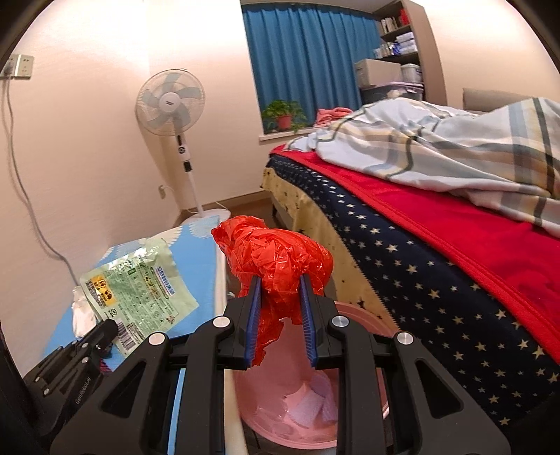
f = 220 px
Question: Which is nearer in depth, the point at [217, 151] or the point at [363, 223]?
Answer: the point at [363, 223]

Question: does the point at [250, 155] sit further than 900 mm away from the lens
Write 1 for yes and 0 for no.
Answer: 1

Question: Is distance camera to the point at [385, 293] smaller than 130 mm? Write 1 for yes and 0 for no.
Answer: 0

Question: camera to the point at [257, 50] distance pls
Answer: about 1668 mm

